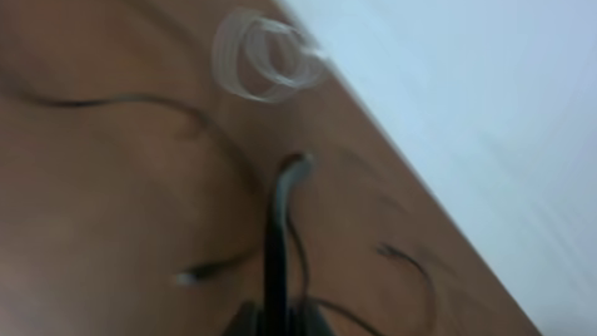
* **the spot at column 185, row 206 depth value:** 19.1 in
* **the spot at column 288, row 188 vs the spot at column 444, row 253 closest:** the spot at column 288, row 188
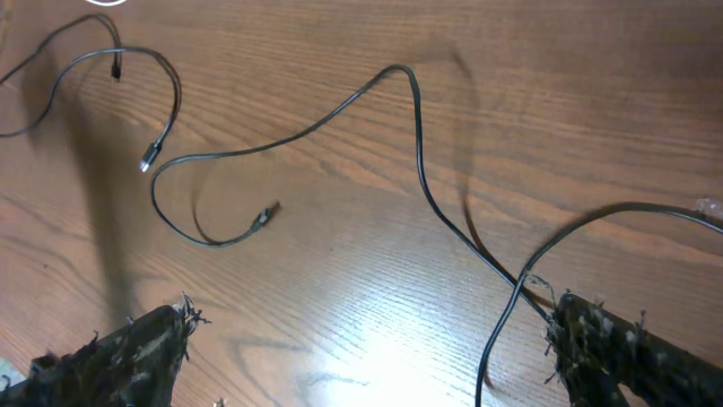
* **the spot at column 362, row 378 depth value:** 13.9 in
* **the spot at column 70, row 377 vs the spot at column 655, row 209 closest:** the spot at column 70, row 377
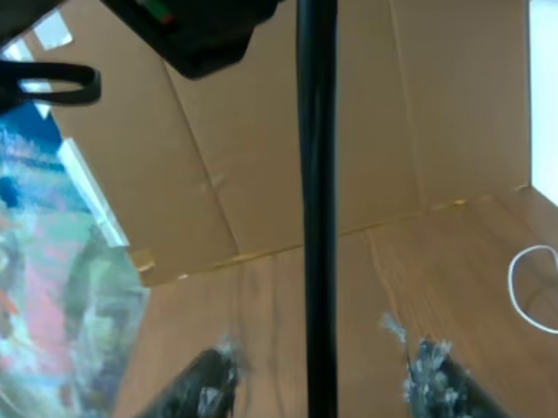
* **the spot at column 24, row 200 depth value:** 35.8 in
* **the spot at column 276, row 189 vs the spot at column 438, row 341 closest:** the spot at column 438, row 341
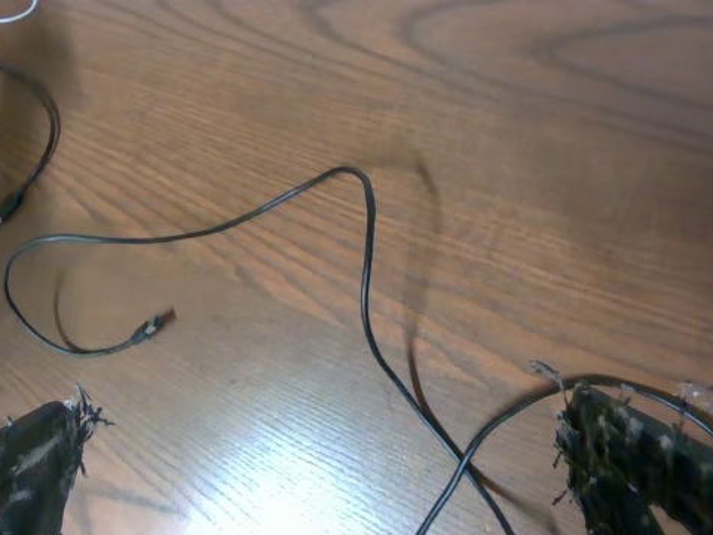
* **the spot at column 562, row 202 depth value:** 13.5 in
* **the spot at column 269, row 42 vs the spot at column 228, row 443 closest:** the spot at column 228, row 443
